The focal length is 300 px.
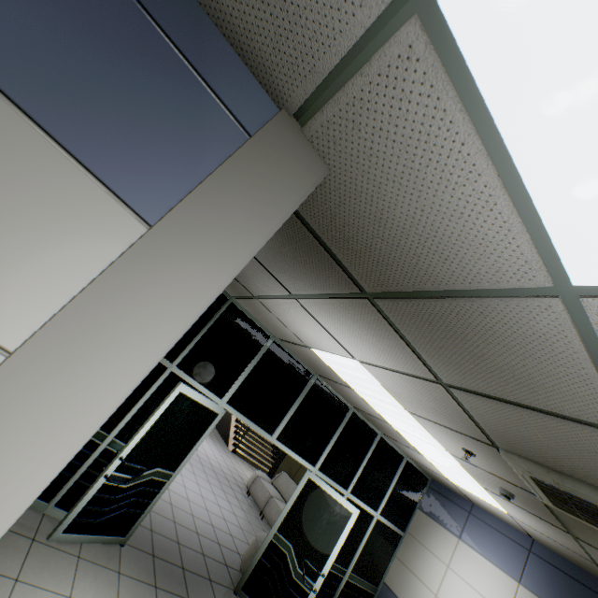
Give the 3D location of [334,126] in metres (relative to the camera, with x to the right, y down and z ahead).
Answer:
(0.13, -0.62, 1.07)

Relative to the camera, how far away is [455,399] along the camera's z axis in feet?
7.82

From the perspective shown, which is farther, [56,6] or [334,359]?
[334,359]

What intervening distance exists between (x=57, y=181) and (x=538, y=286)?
1.59 meters

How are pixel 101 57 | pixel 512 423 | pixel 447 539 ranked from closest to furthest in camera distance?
pixel 101 57
pixel 512 423
pixel 447 539

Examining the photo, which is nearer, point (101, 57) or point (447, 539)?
point (101, 57)

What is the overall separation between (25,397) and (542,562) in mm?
7154

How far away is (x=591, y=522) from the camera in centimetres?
248

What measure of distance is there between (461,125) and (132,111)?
975 millimetres

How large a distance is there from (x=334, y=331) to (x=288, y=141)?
1.94 meters

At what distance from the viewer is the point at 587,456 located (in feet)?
5.92

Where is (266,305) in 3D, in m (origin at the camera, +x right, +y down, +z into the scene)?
(-0.39, 0.07, 3.61)

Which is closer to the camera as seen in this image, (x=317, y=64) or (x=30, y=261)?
(x=30, y=261)

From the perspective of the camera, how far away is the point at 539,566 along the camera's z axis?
4.70 metres

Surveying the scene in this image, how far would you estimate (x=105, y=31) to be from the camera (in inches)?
35.1

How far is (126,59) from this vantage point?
919 mm

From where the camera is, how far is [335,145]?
1136 mm

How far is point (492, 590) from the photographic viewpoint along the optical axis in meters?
4.86

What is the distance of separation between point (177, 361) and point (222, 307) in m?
0.95

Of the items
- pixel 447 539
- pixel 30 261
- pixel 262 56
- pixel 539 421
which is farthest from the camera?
pixel 447 539

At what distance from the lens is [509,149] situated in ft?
2.63

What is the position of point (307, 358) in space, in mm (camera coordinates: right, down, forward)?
(137, 914, 4605)

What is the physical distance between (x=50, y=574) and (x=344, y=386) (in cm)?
374
